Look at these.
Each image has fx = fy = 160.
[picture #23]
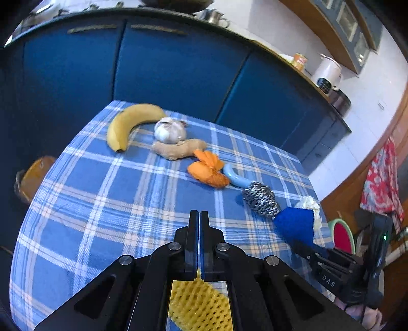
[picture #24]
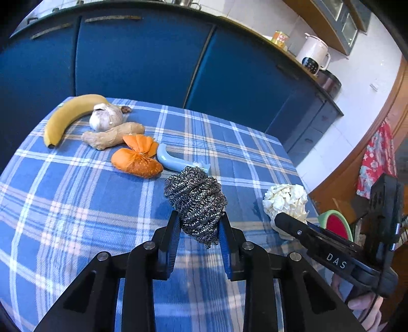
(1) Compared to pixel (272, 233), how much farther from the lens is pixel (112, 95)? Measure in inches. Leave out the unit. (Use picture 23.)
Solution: 7.0
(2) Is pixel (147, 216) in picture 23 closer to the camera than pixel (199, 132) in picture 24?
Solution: yep
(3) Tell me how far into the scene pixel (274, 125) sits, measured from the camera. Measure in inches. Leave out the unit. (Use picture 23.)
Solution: 26.3
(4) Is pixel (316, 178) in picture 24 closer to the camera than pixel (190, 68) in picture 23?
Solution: nope
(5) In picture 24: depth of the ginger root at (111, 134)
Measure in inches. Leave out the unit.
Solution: 7.1
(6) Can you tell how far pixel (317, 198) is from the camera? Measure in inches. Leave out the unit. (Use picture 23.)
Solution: 12.8
